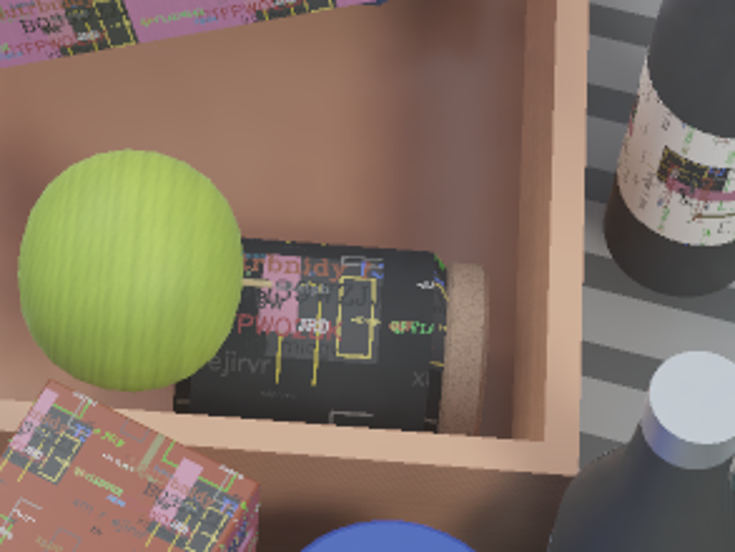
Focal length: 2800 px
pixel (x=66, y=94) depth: 112.4 cm
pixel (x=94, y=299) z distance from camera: 91.4 cm
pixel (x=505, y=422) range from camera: 106.4 cm
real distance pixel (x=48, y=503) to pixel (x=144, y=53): 34.7 cm
